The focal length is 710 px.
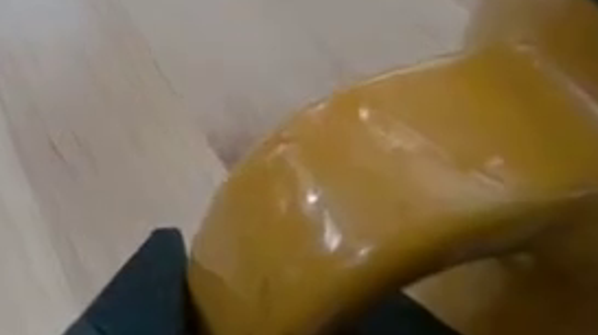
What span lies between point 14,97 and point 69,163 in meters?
0.033

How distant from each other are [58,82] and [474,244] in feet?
0.505

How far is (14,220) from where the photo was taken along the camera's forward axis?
165mm

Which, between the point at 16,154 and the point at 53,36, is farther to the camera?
the point at 53,36

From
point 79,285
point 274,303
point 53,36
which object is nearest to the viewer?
point 274,303

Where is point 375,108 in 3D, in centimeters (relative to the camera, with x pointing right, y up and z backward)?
(0.8, 0.7, -8.3)

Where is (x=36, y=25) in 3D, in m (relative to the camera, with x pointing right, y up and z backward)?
(-0.084, 0.046, -0.216)

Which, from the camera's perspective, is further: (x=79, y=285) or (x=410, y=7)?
(x=410, y=7)

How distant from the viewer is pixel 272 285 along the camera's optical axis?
0.250 feet

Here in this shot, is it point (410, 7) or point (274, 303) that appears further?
point (410, 7)

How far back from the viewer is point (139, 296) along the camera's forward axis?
78mm

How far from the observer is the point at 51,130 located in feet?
0.608

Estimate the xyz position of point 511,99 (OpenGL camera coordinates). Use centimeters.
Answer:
(2.2, 0.7, -8.2)

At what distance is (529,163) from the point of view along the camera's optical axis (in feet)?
0.254

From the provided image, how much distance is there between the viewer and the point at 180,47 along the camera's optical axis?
0.211 meters

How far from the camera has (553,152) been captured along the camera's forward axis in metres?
0.079

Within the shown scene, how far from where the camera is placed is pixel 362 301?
7.5cm

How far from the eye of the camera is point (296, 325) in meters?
0.074

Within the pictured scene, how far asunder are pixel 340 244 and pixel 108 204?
0.108 meters

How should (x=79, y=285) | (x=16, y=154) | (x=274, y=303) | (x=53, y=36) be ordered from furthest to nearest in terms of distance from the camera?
(x=53, y=36) → (x=16, y=154) → (x=79, y=285) → (x=274, y=303)

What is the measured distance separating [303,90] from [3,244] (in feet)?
0.297
